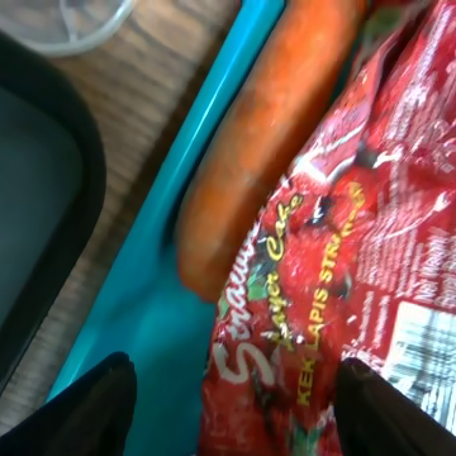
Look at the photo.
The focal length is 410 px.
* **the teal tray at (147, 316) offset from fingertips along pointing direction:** 0.032 metres.
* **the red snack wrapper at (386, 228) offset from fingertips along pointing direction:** 0.024 metres.
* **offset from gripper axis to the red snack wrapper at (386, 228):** 0.039 metres right, then 0.026 metres up.
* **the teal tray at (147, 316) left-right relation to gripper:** Left.
